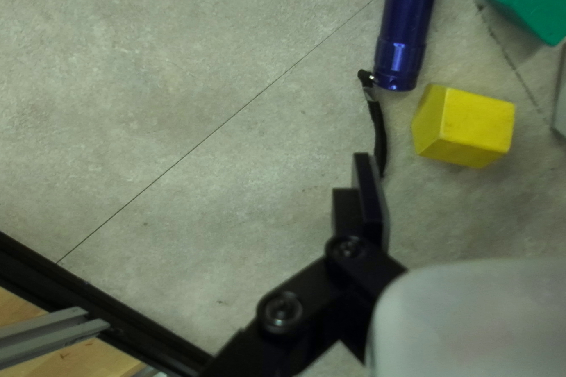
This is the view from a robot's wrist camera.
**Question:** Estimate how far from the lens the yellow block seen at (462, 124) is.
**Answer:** 22.3 cm

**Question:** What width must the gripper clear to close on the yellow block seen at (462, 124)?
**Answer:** 5.2 cm

